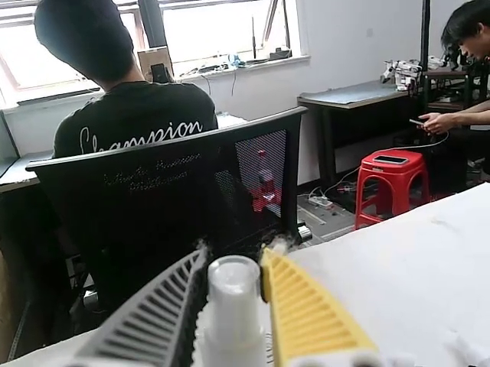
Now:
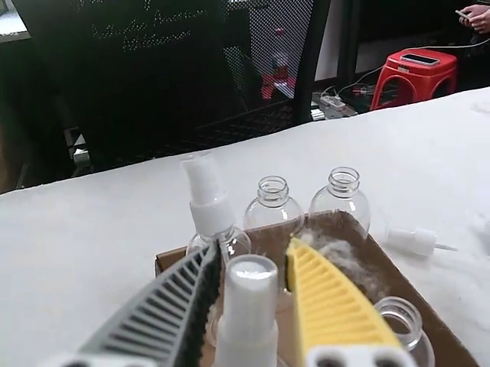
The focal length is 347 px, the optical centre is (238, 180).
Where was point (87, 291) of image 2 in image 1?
out of view
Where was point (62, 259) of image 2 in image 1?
out of view
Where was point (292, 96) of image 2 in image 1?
[279, 215]
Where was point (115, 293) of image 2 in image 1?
out of view
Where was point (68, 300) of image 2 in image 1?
out of view
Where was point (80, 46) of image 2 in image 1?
[94, 193]
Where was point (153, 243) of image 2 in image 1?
out of view
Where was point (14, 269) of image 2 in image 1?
out of view
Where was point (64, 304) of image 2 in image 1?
out of view
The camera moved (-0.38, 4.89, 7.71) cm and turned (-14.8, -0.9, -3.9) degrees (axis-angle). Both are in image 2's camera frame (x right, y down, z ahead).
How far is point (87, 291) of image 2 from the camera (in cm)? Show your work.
Same point in image 1: out of view, so can't triangulate
Estimated depth ≈ 31.6 cm
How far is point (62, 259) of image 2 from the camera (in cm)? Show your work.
Same point in image 1: out of view, so can't triangulate
Estimated depth ≈ 35.0 cm
